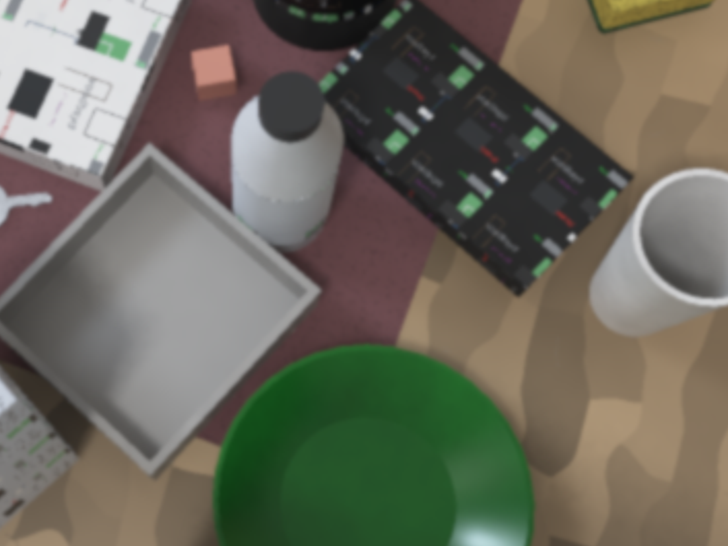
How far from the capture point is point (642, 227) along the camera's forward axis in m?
0.69

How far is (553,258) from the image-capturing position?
710 mm

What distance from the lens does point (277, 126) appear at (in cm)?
57.3

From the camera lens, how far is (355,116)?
722 millimetres

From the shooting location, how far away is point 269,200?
0.63 metres

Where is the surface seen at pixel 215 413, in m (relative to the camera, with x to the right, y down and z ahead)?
(-0.080, 0.076, 0.683)

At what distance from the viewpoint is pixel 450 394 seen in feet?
2.25

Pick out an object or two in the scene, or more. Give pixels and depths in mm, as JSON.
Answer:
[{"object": "box", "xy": [469, 145], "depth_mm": 723}, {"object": "tray", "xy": [153, 310], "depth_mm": 700}, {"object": "bottle", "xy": [285, 161], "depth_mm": 599}]

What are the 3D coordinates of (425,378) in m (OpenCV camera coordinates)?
(0.032, 0.056, 0.688)

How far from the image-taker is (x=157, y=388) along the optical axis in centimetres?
68.8

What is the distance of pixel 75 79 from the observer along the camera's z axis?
704 mm
